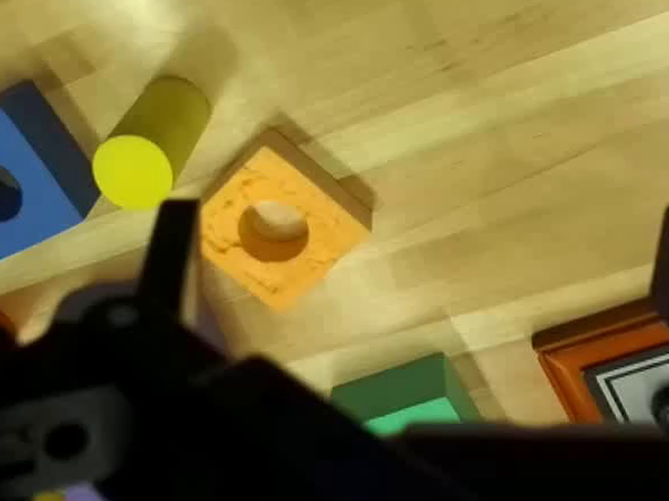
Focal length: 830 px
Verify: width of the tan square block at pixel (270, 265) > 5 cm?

yep

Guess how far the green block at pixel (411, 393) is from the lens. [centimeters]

47

